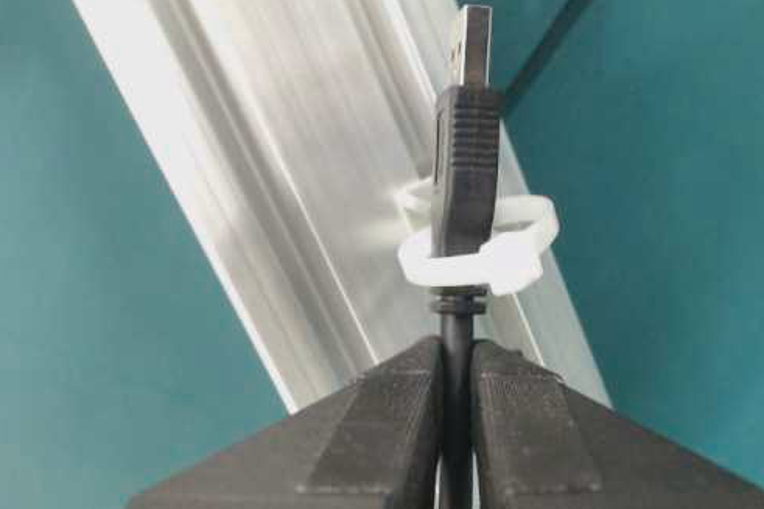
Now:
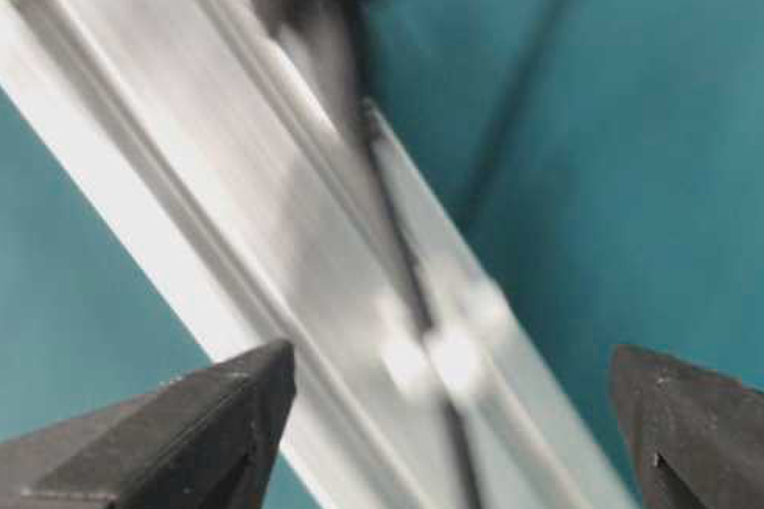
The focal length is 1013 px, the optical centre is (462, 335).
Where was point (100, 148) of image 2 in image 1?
out of view
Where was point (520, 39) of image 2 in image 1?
out of view
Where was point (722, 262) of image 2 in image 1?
out of view
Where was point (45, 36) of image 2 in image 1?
out of view
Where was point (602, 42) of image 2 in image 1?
out of view
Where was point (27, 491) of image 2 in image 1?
on the gripper
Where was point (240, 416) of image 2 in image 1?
on the gripper
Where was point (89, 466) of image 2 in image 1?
on the gripper
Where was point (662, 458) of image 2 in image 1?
on the gripper
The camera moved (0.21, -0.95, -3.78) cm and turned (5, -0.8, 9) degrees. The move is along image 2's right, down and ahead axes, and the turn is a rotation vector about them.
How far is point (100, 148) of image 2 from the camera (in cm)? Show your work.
Same point in image 1: out of view, so can't triangulate
Estimated depth ≈ 20.8 cm
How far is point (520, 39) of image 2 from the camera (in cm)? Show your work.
Same point in image 1: out of view, so can't triangulate
Estimated depth ≈ 25.6 cm
